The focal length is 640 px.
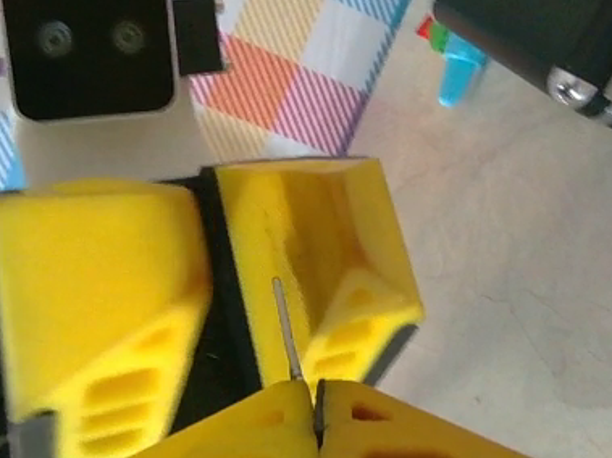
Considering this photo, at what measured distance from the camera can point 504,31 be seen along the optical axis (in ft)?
1.140

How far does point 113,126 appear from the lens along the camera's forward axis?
0.547 feet

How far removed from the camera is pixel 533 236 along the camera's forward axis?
1.234ft

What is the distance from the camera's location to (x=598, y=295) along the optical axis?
319mm

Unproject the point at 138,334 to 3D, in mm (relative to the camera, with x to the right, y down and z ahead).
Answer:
(-22, 14, 86)

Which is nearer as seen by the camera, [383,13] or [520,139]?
[520,139]

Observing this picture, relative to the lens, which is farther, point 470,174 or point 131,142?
point 470,174

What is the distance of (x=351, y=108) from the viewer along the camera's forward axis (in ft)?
2.573

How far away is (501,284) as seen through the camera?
39.1cm

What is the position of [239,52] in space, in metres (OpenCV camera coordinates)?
(-0.078, -0.209, 0.734)

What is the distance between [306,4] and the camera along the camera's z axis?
0.737 metres

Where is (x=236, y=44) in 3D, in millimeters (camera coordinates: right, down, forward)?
(-81, -217, 731)

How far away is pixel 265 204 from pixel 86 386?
5.1 cm

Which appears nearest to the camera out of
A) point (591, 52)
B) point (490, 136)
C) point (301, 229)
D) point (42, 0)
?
point (301, 229)

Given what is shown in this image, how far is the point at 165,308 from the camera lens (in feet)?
0.279

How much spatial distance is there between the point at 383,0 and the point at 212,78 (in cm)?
23.0

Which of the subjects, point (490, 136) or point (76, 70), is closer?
point (76, 70)

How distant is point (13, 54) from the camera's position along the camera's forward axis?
6.07 inches

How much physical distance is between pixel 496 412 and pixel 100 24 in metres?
0.301

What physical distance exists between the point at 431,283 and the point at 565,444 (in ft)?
0.563

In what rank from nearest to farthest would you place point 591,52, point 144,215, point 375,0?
point 144,215, point 591,52, point 375,0

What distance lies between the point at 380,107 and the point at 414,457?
617mm

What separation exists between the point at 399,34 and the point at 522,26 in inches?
14.20
